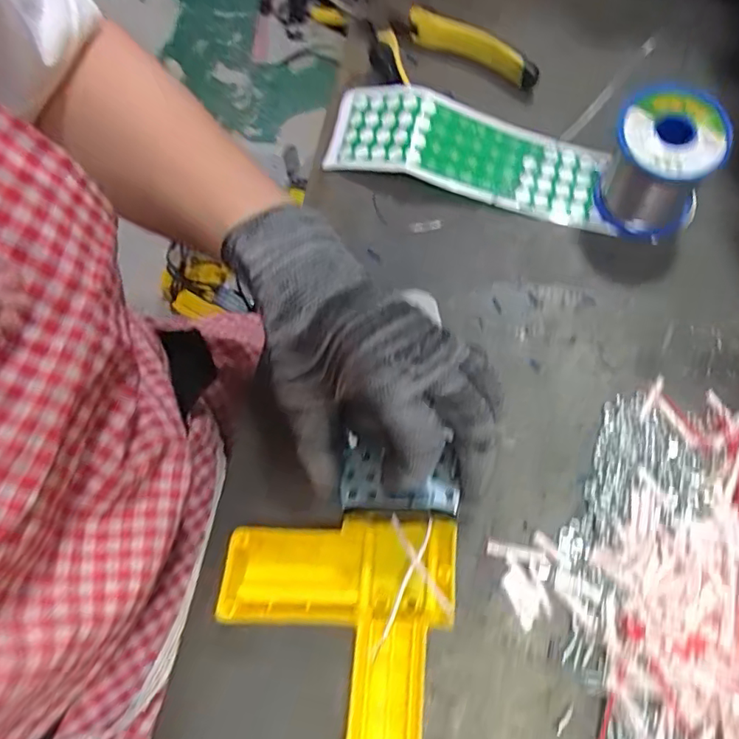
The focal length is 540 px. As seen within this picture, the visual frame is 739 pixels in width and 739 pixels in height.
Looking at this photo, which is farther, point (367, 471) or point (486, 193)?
point (486, 193)

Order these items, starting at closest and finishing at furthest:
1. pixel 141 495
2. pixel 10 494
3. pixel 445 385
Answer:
pixel 10 494 → pixel 445 385 → pixel 141 495

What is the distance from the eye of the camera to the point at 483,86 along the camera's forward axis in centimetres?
40.4

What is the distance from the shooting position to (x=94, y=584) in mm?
259

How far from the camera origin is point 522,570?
283 mm

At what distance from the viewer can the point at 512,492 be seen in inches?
11.86

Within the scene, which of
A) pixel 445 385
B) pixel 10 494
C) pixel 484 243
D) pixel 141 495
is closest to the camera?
pixel 10 494

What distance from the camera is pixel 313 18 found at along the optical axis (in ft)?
5.043

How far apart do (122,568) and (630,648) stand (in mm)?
249

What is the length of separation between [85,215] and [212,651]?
22.4cm

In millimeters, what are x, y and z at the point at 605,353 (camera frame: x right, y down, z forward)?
(150, -10, 318)

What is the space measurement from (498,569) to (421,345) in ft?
0.438

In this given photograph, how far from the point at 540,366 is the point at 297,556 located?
0.586ft

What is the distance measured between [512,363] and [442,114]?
18.1 centimetres

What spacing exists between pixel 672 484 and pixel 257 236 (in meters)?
0.258

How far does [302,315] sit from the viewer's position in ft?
0.864

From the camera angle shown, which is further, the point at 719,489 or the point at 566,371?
the point at 566,371

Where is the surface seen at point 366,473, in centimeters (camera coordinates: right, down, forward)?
(0.2, 5.7, 29.8)

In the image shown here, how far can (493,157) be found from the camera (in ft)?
1.207

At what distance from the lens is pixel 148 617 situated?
327 millimetres

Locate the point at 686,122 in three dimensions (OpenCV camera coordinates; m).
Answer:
(0.188, -0.145, 0.293)

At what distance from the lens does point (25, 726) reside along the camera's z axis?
0.246 m
